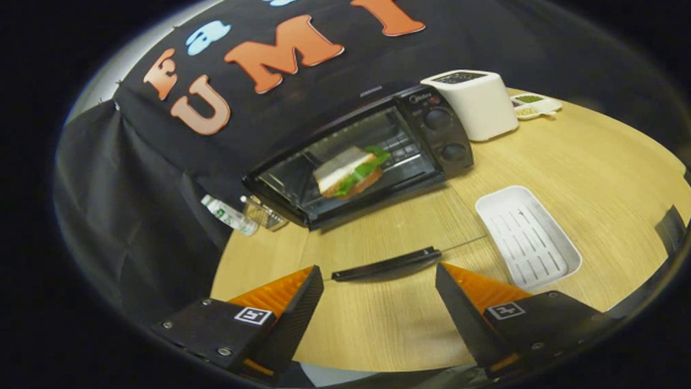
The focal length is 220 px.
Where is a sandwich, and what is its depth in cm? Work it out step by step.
Position in the image: (348, 174)
Opposite edges: (320, 192), (384, 151)
Size in pixels = √((384 − 320)² + (192 − 151)²) = 76 px
True size ≈ 12.8 cm
Distance from the camera = focal length × true size / size in pixels = 220 × 12.8 / 76 = 37.1 cm
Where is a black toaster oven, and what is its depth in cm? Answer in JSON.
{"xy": [400, 165], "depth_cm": 36.9}
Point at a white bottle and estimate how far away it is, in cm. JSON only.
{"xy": [226, 215], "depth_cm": 52.5}
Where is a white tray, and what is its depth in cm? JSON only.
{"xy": [539, 252], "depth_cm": 19.7}
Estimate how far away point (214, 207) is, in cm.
49.1
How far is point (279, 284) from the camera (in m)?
0.114
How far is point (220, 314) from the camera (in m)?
0.064
